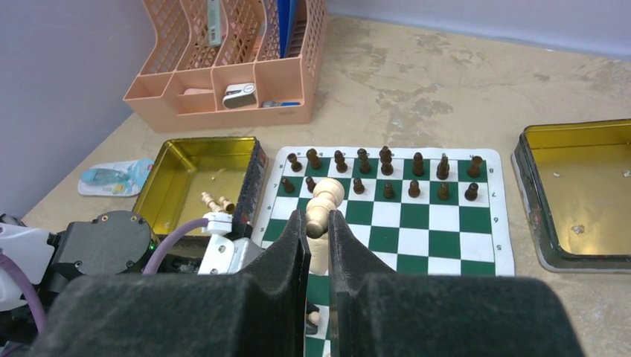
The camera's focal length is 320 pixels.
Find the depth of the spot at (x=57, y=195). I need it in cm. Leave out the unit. 60.5
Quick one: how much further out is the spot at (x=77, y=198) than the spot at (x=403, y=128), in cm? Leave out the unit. 7.9
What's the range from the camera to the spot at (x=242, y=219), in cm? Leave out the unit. 44.4
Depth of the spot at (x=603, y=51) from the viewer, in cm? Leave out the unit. 51.2
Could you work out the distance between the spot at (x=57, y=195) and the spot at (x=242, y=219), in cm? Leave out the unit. 42.4
